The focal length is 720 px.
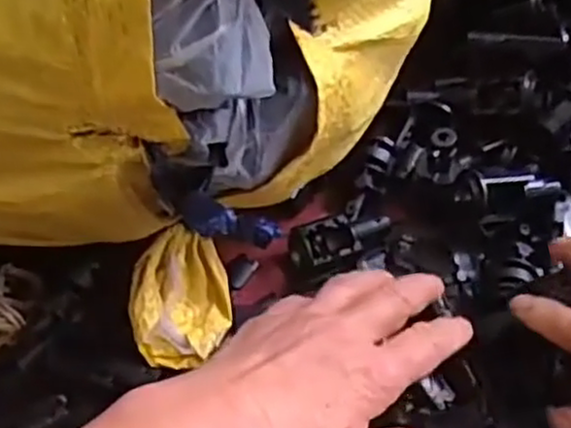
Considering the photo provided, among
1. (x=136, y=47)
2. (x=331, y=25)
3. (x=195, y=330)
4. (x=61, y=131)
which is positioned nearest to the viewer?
(x=136, y=47)

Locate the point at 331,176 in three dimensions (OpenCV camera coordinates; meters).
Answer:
(0.025, -0.021, 0.395)

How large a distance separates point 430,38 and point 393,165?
0.300 ft

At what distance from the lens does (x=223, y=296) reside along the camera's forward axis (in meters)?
0.355

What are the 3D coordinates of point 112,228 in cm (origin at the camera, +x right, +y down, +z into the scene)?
(-7.3, 0.6, 29.8)

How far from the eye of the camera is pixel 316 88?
250 mm

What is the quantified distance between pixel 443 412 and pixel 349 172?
138mm

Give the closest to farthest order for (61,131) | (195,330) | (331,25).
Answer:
(61,131) < (331,25) < (195,330)

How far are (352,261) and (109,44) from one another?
20.3 cm

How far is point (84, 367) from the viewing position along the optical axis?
336mm

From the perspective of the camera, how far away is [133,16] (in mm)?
193

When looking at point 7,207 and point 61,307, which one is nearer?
point 7,207

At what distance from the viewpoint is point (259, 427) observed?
0.242 m

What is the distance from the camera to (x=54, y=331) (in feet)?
1.141

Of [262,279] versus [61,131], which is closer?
[61,131]

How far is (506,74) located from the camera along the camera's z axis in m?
0.405

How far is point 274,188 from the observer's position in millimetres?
313

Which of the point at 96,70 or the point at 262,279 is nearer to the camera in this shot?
the point at 96,70

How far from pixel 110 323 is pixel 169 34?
17.4 centimetres

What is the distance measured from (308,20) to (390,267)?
164 millimetres

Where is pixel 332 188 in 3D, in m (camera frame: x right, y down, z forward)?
(0.026, -0.014, 0.395)

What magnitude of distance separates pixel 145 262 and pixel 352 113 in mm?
123

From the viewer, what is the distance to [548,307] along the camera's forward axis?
30.8cm
